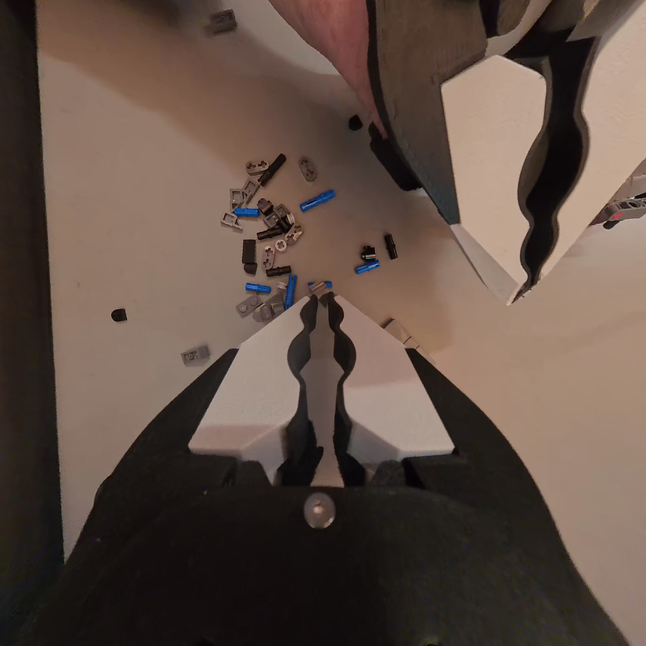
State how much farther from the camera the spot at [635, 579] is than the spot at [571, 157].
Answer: 0.100 m.
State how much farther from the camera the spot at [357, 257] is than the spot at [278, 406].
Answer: 0.108 m.
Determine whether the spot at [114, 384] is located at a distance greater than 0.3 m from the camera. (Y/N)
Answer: N.
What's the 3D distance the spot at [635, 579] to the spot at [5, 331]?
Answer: 0.438 m.
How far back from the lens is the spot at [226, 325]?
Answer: 0.180 m.
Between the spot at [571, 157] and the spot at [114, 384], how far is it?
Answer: 0.253 m.
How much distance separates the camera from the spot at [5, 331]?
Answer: 0.160 m.
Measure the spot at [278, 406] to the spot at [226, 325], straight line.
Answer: 0.121 m.
